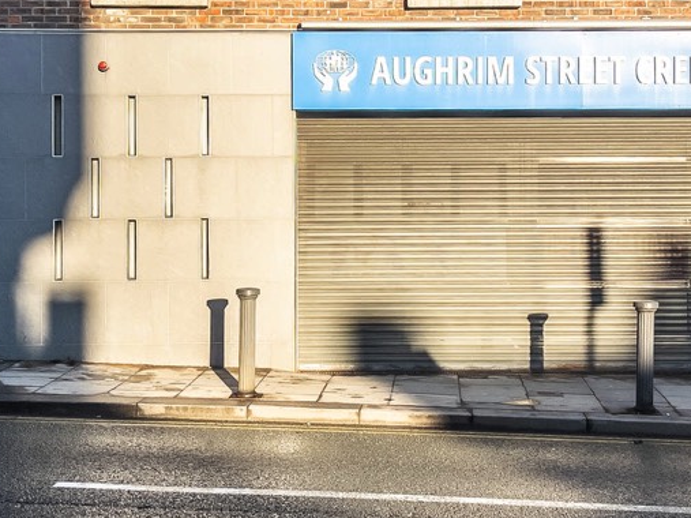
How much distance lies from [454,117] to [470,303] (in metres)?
2.02

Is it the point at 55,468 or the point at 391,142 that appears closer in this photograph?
the point at 55,468

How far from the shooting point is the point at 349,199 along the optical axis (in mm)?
12889

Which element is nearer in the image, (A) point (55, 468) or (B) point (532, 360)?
(A) point (55, 468)

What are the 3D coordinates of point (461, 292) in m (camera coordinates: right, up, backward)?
(1.26, -0.35, -12.96)

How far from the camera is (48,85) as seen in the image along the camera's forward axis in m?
12.6

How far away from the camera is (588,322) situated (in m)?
13.0

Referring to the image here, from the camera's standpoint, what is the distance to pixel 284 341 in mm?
12867

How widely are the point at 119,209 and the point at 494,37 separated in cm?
439

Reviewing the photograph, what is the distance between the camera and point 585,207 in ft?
42.2

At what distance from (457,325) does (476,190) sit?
1.48 meters

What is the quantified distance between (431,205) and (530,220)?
109 cm

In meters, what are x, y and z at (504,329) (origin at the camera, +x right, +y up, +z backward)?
(1.73, -0.75, -12.98)

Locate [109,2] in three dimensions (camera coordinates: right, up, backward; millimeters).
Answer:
(-2499, 2727, -12446)

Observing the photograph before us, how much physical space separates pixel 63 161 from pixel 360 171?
318 cm

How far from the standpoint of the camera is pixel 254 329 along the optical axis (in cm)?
1139

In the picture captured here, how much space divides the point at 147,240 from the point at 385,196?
259cm

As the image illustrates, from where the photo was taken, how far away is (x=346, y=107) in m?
12.5

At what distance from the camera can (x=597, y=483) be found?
8375 millimetres

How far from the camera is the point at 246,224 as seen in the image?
1272cm

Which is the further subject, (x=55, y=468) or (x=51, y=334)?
(x=51, y=334)
